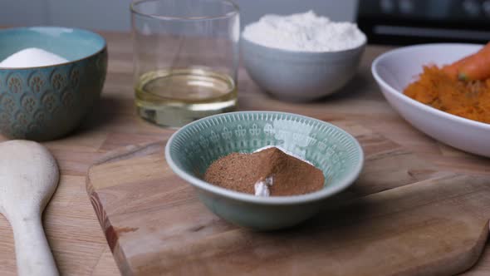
- Please tell me the depth of the white ceramic bowl located at x=300, y=70 as seen from the camera.
- 748 mm
- What depth would a depth sensor at the camera report for the ground cinnamon located at x=264, y=172?
- 543 mm
- Estimate how far from the lens the green ceramic bowl located at x=253, y=138 is.
- 608 mm
